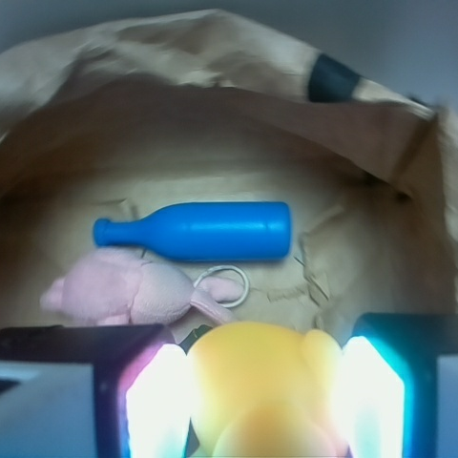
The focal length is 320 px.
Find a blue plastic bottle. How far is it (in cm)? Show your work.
Location: (198, 232)
Endpoints: (93, 232), (291, 232)
Apparent size = 291 − 93 = 198 px
Real size ≈ 11.2 cm
Depth = focal length × real size ÷ apparent size = 320 × 11.2 ÷ 198 = 18.1 cm
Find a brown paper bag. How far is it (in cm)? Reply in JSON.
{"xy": [198, 114], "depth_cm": 17.5}
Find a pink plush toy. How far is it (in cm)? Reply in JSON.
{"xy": [128, 291], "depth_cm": 15.1}
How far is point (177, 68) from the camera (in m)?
0.130
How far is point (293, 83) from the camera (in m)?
0.120
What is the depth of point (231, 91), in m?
0.140
